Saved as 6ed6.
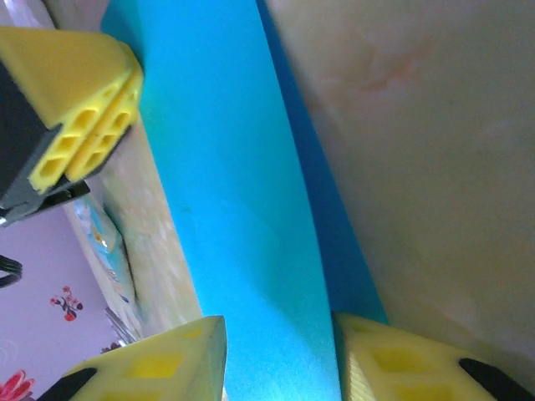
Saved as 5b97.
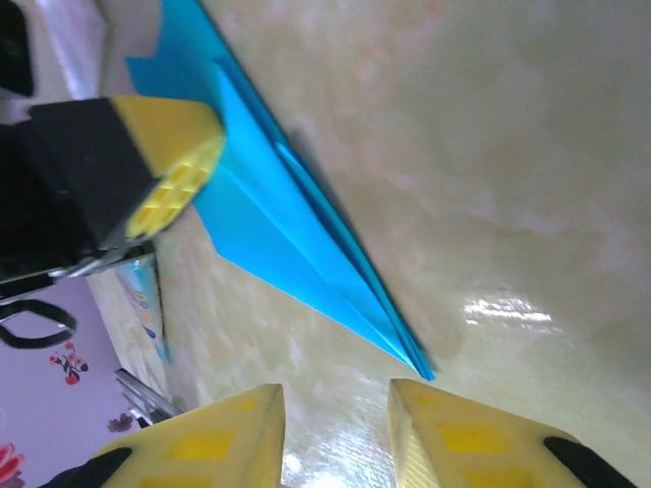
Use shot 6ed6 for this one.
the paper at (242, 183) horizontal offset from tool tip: Left: 0.4 inches.
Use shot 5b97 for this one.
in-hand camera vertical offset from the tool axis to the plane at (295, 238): Up: 0.3 inches.
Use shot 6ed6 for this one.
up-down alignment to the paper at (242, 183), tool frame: Up: 1.3 inches.
